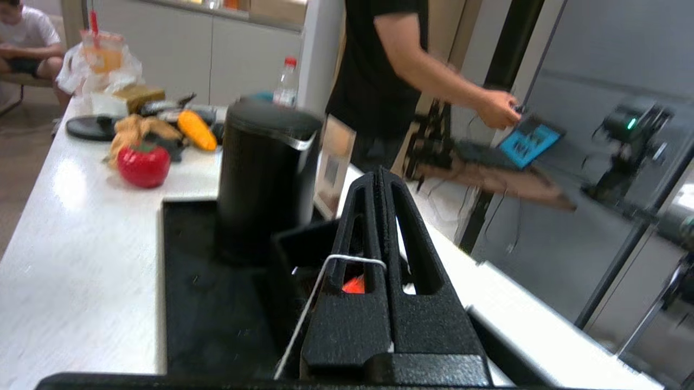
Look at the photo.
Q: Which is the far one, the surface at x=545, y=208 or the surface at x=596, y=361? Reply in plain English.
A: The surface at x=545, y=208 is deeper.
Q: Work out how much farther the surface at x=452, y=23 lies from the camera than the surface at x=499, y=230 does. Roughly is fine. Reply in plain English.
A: The surface at x=452, y=23 is farther by 1.2 m.
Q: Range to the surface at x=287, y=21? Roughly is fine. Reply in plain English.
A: It's roughly 2.0 m from the lens.
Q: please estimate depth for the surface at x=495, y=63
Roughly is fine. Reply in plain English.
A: Somewhere near 3.0 m.
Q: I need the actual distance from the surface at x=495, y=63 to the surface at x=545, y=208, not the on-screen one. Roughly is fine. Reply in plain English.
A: About 2.1 m apart.
